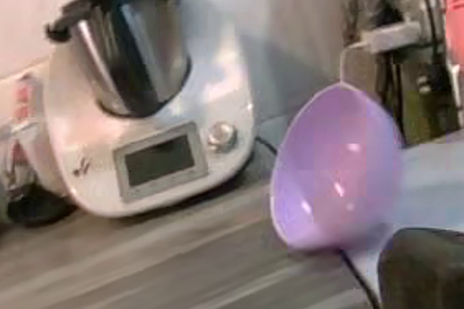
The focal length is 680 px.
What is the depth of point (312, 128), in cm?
58.6
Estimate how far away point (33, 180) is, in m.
1.10
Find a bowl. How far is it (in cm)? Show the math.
Location: (339, 162)
Edge pixels: (336, 85), (336, 247)
Size in pixels = 247 − 85 = 162 px
Real size ≈ 13.5 cm
Depth = focal length × real size / size in pixels = 680 × 13.5 / 162 = 56.7 cm
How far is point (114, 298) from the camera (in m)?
0.64
